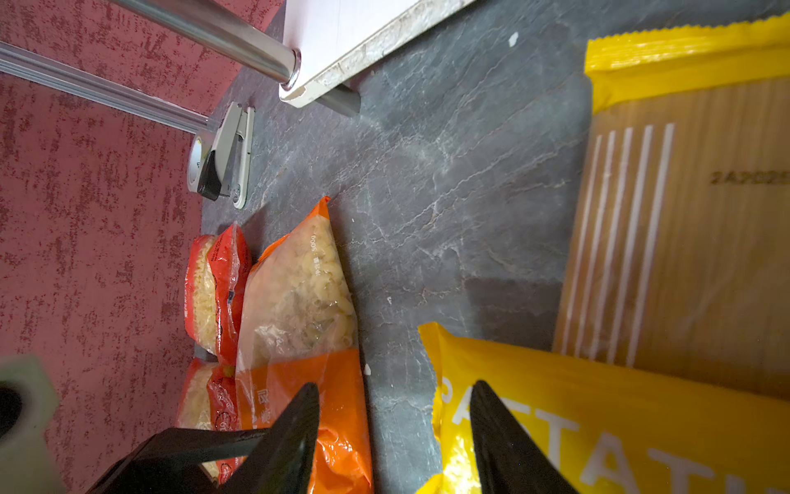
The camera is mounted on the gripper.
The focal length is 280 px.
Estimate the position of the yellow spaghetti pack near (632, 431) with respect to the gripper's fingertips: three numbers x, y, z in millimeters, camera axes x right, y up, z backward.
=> (74, -4, 10)
